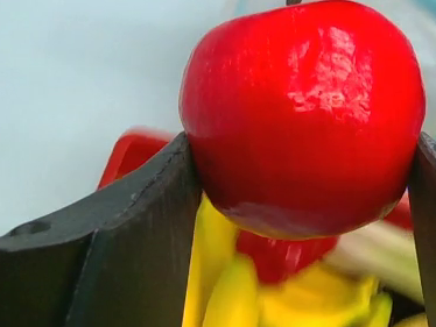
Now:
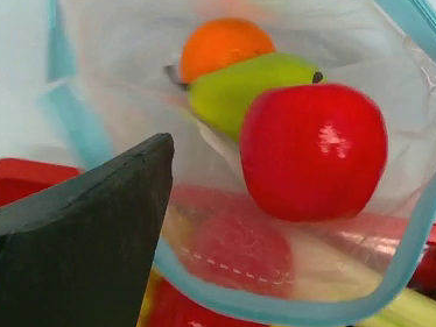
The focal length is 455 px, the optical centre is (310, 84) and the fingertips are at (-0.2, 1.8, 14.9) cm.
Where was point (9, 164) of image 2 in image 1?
[140, 131]
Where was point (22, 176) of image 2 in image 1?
[148, 141]
